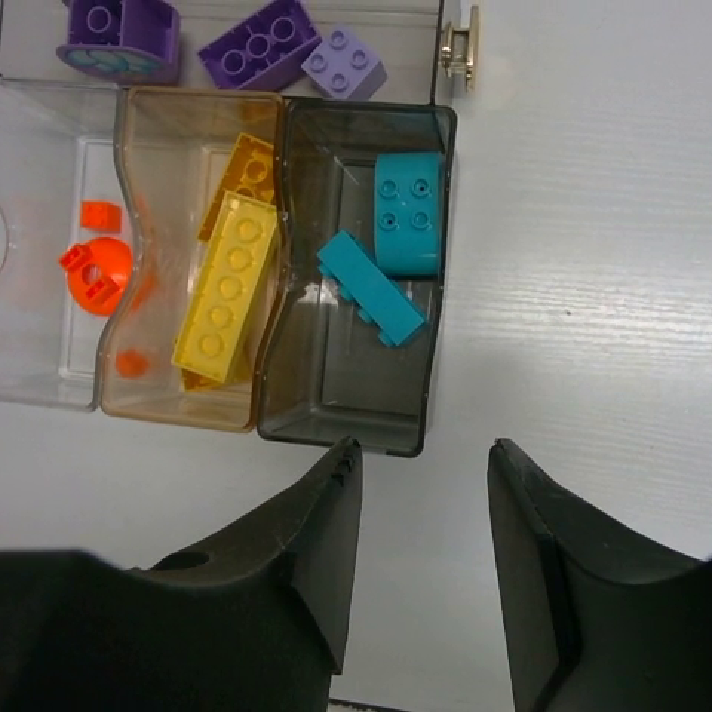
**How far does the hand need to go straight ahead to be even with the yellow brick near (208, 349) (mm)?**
127

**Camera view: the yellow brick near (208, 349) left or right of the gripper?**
left

